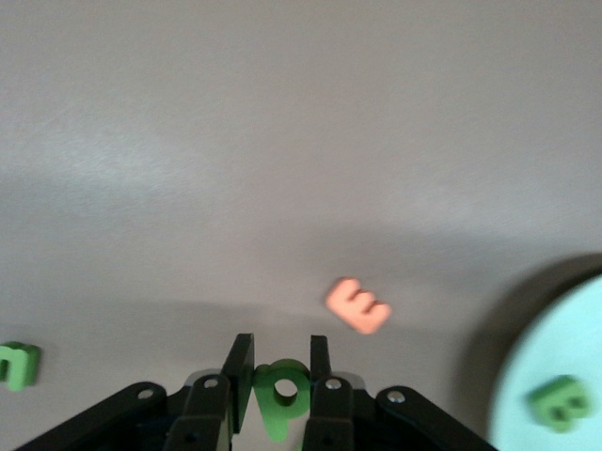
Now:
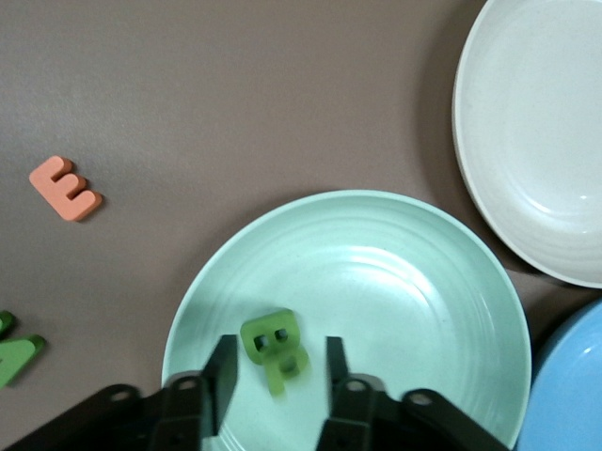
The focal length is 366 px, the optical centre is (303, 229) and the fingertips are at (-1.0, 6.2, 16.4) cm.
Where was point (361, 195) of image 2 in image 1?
out of view
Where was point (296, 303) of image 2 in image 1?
[575, 369]
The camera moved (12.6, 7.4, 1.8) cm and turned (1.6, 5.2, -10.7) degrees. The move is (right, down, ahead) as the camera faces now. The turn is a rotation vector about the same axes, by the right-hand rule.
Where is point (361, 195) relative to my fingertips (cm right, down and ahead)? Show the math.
In image 1: out of view, so can't triangulate
Estimated depth ~ 18.6 cm
Right of the camera = (x - centre x) * depth / focal length = (361 - 303) * 18.6 / 366 = 2.9 cm
Down from the camera = (y - centre y) * depth / focal length = (195 - 229) * 18.6 / 366 = -1.7 cm
Offset = (right, down, depth) - fingertips = (2.9, -1.7, 18.6) - (-1.0, 6.2, 16.4) = (3.9, -7.9, 2.2) cm
Would closing now pinch that exact spot? no
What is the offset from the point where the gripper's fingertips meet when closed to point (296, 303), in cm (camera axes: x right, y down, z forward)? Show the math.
In image 1: (575, 369)
Lens distortion: small
Corrected for the turn = (575, 369) rotated by (-1.6, -5.2, 10.7) degrees = (500, 416)
Parallax in x = 500 - 296 = 204 px
Pixels from centre = 500 - 303 = 197 px
Depth = (focal length * move right - pixels from centre * move ahead) / parallax = (366 * 12.6 - 197 * 1.8) / 204 = (4611.6 - 354.6) / 204 = 4257 / 204 = 20.9 cm
Right of the camera = (x - centre x) * depth / focal length = (296 - 303) * 20.9 / 366 = -0.4 cm
Down from the camera = (y - centre y) * depth / focal length = (303 - 229) * 20.9 / 366 = 4.2 cm
Offset = (right, down, depth) - fingertips = (-0.4, 4.2, 20.9) - (-1.0, 6.2, 16.4) = (0.6, -2.0, 4.5) cm
Would closing now pinch that exact spot? no
